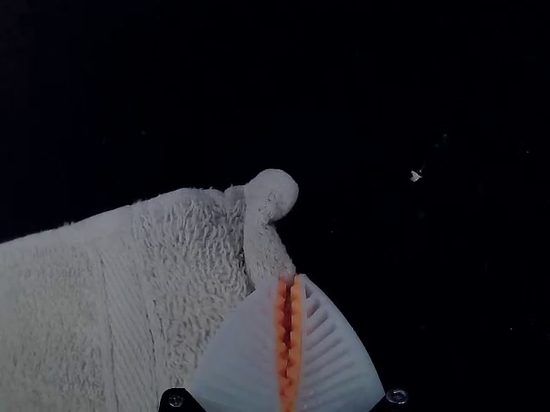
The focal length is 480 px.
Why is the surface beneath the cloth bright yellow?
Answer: The surface isn't bright yellow; it is black.
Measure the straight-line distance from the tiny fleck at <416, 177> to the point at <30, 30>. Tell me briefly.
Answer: About 21.4 cm.
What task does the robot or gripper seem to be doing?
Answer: Gripping a towel by its corner, perhaps to fold or move it
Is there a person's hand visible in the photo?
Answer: No, there is no hand in view.
